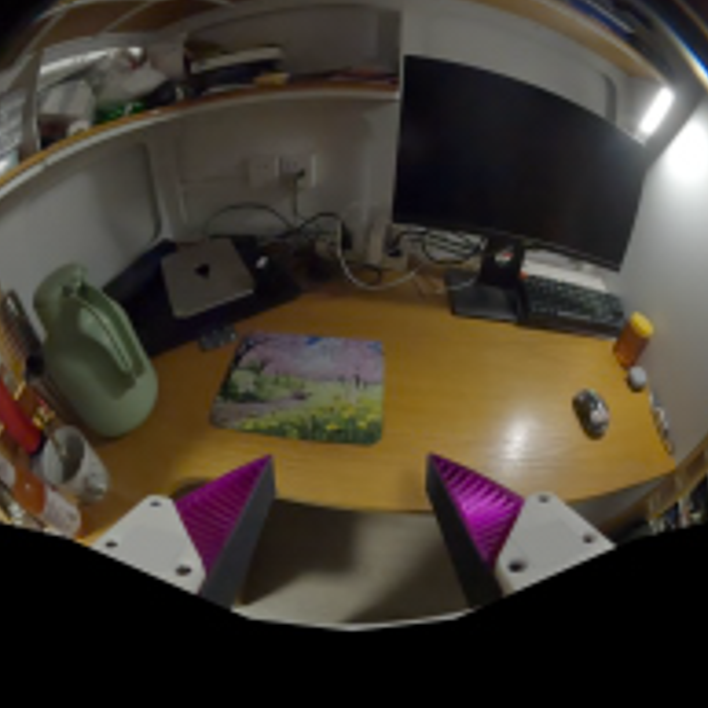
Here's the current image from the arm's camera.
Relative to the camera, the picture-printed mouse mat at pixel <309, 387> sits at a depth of 0.516 metres.
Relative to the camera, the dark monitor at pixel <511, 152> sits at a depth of 0.433 metres.
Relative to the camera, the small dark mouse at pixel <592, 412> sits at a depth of 0.456 metres.
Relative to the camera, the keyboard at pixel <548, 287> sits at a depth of 0.659 metres.
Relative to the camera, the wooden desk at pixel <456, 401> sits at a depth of 0.510 metres.
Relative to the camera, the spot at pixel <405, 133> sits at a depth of 0.447 metres.
